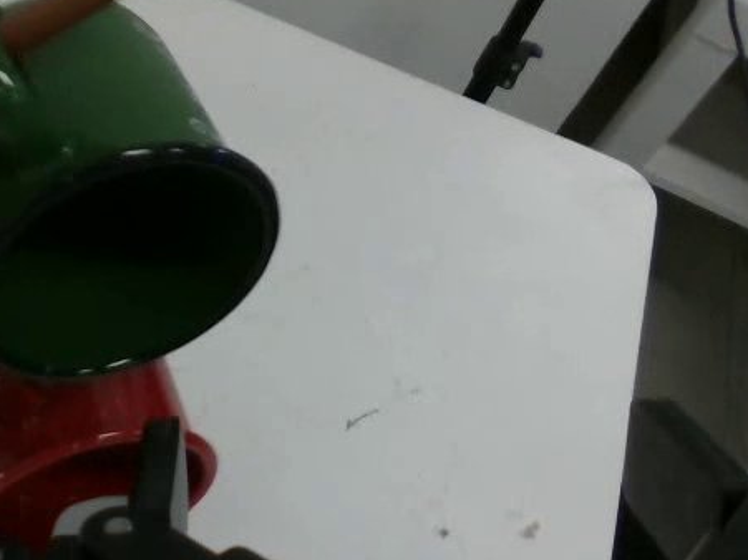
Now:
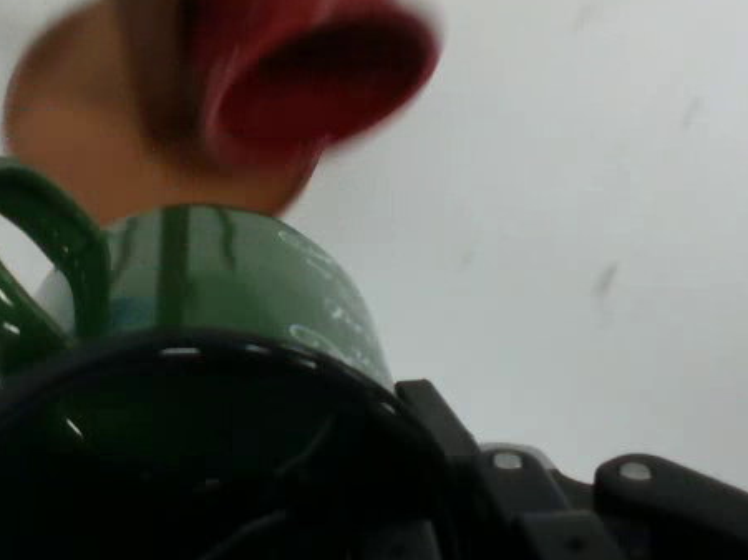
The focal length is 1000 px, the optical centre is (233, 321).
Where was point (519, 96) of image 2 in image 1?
[287, 502]
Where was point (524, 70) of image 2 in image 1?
[293, 476]
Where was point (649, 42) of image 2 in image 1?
[405, 462]
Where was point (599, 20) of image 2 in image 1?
[362, 436]
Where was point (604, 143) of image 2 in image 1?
[362, 558]
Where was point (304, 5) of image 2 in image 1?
[80, 433]
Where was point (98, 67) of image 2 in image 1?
out of view
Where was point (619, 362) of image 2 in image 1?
out of view
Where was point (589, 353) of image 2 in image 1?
out of view
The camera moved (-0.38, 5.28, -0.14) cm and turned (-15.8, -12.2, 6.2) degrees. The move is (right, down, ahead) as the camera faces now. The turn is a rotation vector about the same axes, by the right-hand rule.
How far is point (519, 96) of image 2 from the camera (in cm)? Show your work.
Match in image 1: (287, 502)
Lens distortion: small
With the camera's turn undone = (287, 502) rotated by (15.8, 12.2, -6.2) degrees = (510, 206)
Shift in y = 206 - 96 = 110 px
Pixels from centre = 206 - 321 = -115 px
Depth = (focal length · move down - pixels from centre · move ahead) / shift = (1000 · 5.28 - (-115) · (-0.14)) / 110 = (5280 - 16.1) / 110 = 5263.9 / 110 = 47.9 cm
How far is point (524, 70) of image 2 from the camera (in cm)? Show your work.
Match in image 1: (293, 476)
Lens distortion: small
With the camera's turn undone = (293, 476) rotated by (15.8, 12.2, -6.2) degrees = (515, 179)
Shift in y = 179 - 70 = 109 px
Pixels from centre = 179 - 321 = -142 px
Depth = (focal length · move down - pixels from centre · move ahead) / shift = (1000 · 5.28 - (-142) · (-0.14)) / 109 = (5280 - 19.88) / 109 = 5260.12 / 109 = 48.3 cm
